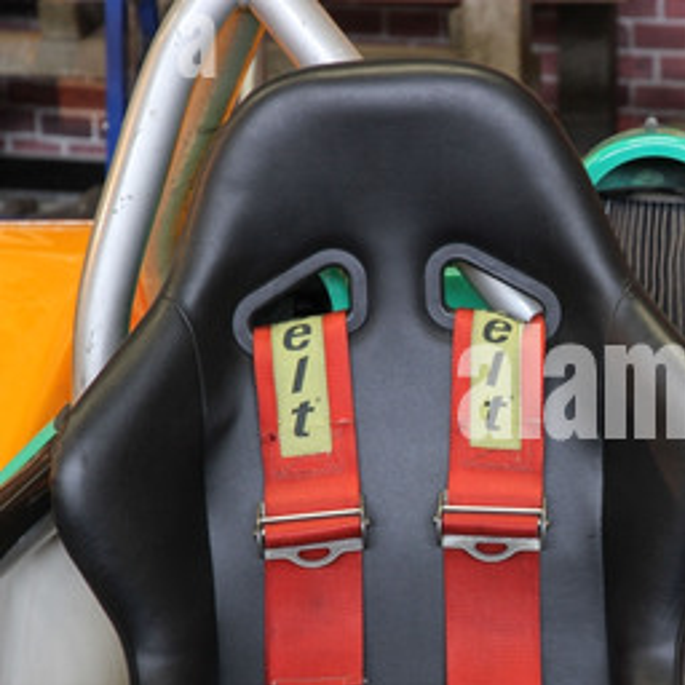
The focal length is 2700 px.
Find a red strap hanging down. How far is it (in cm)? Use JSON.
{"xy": [493, 557], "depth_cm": 206.7}
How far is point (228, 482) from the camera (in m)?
2.050
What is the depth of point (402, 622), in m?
2.071
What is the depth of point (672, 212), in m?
2.363
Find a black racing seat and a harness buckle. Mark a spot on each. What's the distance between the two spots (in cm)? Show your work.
Black racing seat: pixel (207, 469), depth ≈ 204.4 cm
Harness buckle: pixel (311, 547), depth ≈ 205.2 cm
Offset in the image plane ≈ 9.8 cm
Depth offset = 205.2 - 204.4 = 0.8 cm
Total distance = √(offset in the image plane² + depth offset²) = √(9.8² + 0.8²) = 9.8 cm
